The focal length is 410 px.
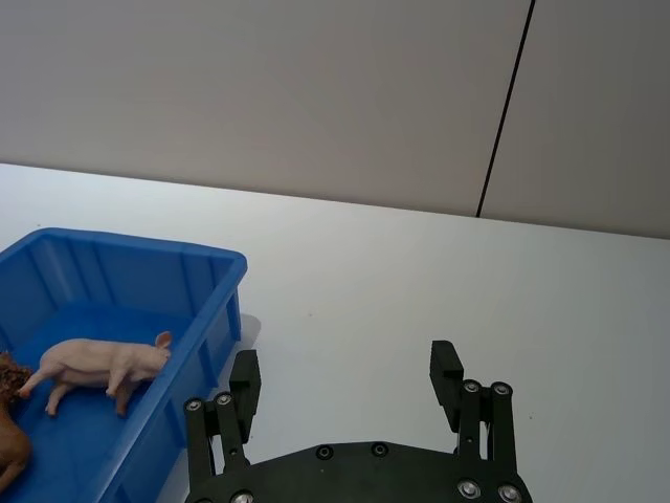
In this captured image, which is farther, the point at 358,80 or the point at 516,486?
the point at 358,80

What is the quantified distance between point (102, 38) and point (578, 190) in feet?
1.922

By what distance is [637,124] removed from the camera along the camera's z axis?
1.426 ft

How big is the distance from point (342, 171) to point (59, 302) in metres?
0.333

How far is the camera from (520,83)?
434mm

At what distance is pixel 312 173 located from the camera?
1.735 feet

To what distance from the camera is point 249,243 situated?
1.470ft

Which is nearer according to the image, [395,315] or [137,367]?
[137,367]

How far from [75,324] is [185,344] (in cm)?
16.0

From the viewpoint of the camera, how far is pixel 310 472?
110 mm

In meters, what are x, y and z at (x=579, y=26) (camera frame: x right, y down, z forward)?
(0.239, -0.219, 0.397)

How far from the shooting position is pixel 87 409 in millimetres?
277

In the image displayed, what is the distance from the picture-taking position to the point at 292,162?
1.721ft

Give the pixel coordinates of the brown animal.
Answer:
(12, 440)

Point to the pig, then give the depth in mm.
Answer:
(96,368), 274 mm

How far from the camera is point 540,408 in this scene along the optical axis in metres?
0.298

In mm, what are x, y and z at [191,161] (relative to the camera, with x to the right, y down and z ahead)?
(-189, -119, 545)

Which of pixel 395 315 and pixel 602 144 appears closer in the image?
pixel 395 315

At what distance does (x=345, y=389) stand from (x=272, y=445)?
0.218 feet
